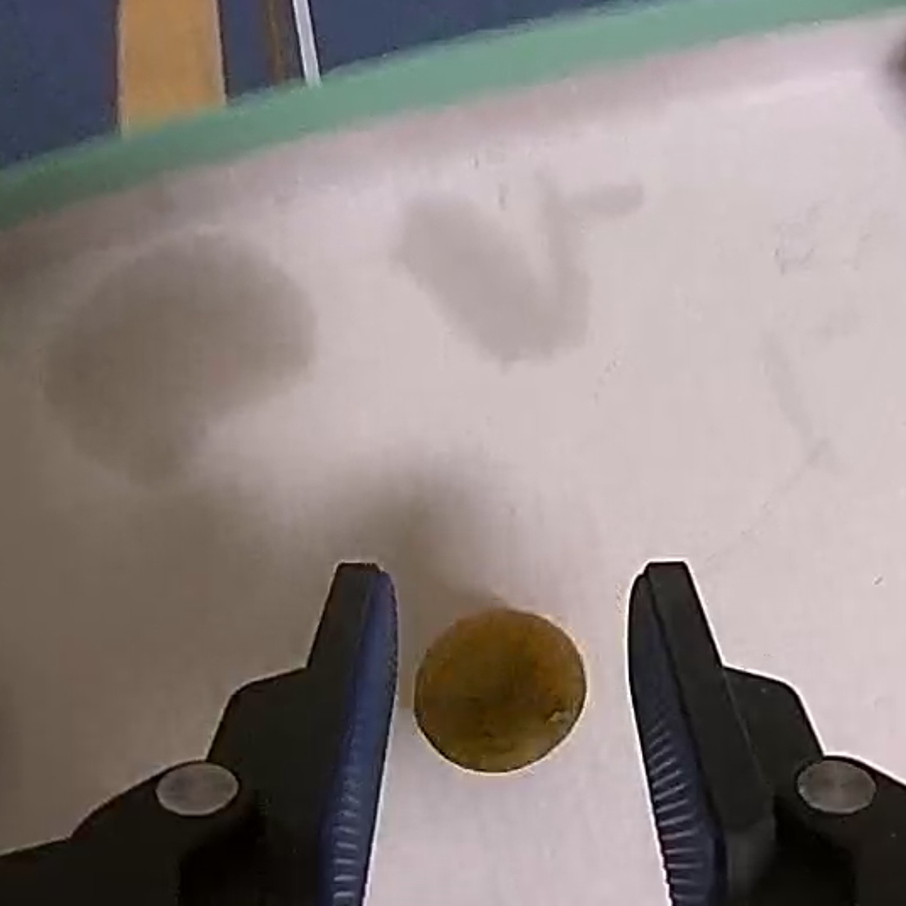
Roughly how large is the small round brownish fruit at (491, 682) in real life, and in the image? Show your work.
Actual size ≈ 2.4 cm
Edge pixels: (442, 633), (555, 746)
Size in the image = √((555 - 442)² + (746 - 633)²) = 160 px
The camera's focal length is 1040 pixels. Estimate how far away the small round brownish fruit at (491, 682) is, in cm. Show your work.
Depth = focal length × actual size / size in the image = 1040 × 2.4 / 160 = 15.6 cm
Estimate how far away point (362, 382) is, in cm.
19.3
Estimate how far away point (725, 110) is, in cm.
20.7
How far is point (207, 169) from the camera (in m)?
0.200
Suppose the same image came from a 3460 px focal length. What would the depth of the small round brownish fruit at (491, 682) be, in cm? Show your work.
Depth = focal length × actual size / size in the image = 3460 × 2.4 / 160 = 51.9 cm
